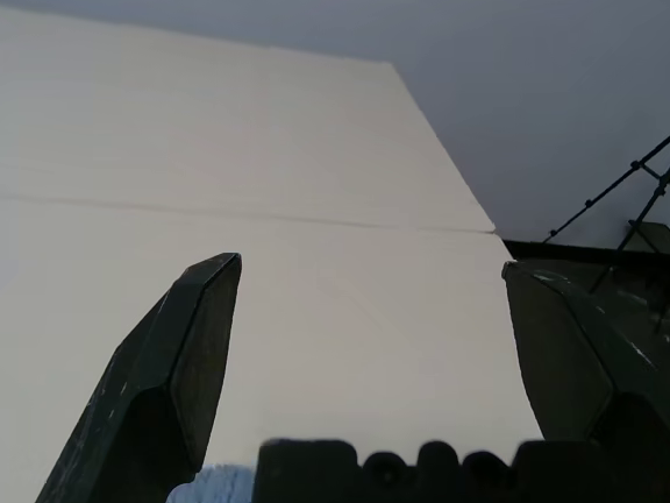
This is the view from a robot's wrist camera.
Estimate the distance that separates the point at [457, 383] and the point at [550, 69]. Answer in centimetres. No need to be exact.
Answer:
About 106 centimetres, straight-line.
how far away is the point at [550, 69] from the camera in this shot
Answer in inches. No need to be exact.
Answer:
Estimated at 43 inches.
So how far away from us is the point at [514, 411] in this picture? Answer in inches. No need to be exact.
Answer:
11 inches.
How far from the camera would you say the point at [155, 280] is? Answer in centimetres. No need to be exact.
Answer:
About 33 centimetres from the camera.
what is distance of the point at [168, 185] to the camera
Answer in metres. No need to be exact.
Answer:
Close to 0.43 metres.
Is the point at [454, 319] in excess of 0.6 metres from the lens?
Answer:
no
